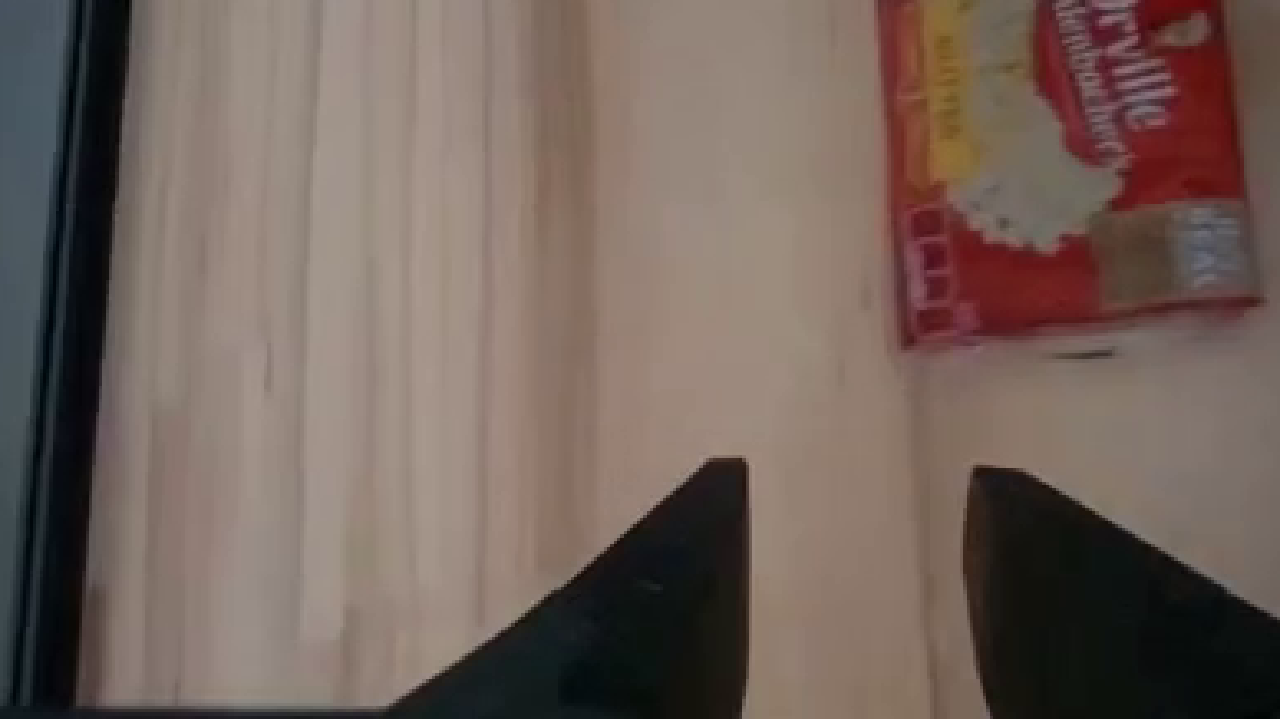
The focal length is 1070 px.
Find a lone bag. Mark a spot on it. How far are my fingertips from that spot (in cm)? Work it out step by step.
Where the fingertips would meet: at (875, 520), depth: about 11.0 cm
Lone bag: at (1067, 74), depth: about 31.7 cm
Ahead = object depth - fingertip depth = 31.7 - 11.0 = 20.7 cm
Right of the fingertips: about 7.6 cm
Down from the fingertips: about -9.6 cm
Distance = sqrt(ahead^2 + right^2 + down^2) = sqrt(20.7^2 + 7.6^2 + (-9.6)^2) = 24.1 cm
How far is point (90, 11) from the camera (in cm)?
52.4
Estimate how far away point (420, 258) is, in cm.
42.5
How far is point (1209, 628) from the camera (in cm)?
7.1
